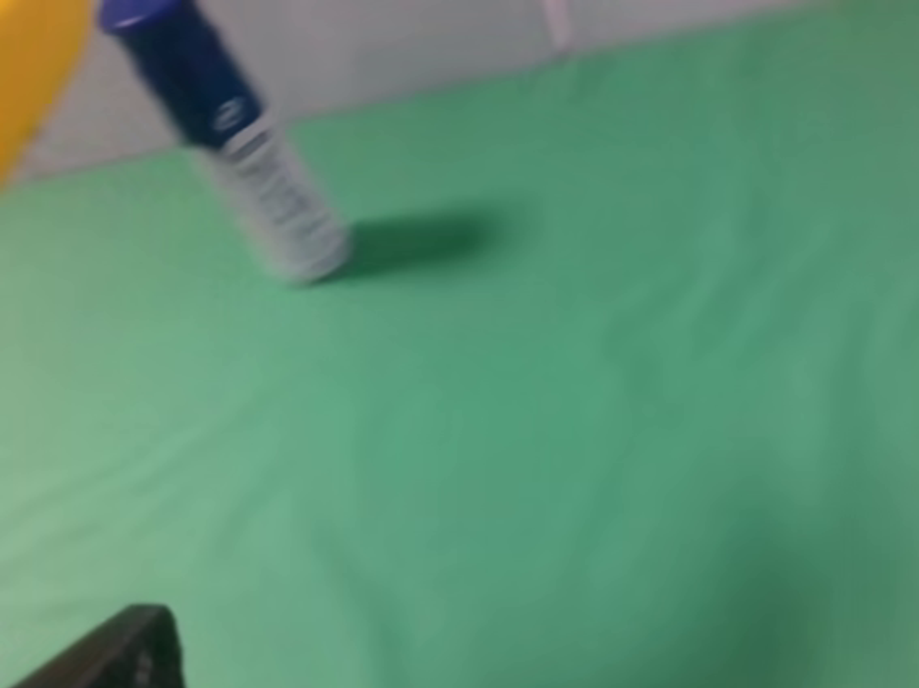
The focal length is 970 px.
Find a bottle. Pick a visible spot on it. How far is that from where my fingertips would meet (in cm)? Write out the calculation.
Where the fingertips would meet: pixel (554, 645), depth ≈ 12.0 cm
Bottle: pixel (242, 154), depth ≈ 49.9 cm
Ahead = object depth - fingertip depth = 49.9 - 12.0 = 37.9 cm
Right of the fingertips ≈ -14.3 cm
Down from the fingertips ≈ -15.3 cm
Distance = √(ahead² + right² + down²) = √(37.9² + (-14.3)² + (-15.3)²) = 43.3 cm
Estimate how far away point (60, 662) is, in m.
0.106
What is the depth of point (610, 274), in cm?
51.1
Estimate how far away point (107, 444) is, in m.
0.533
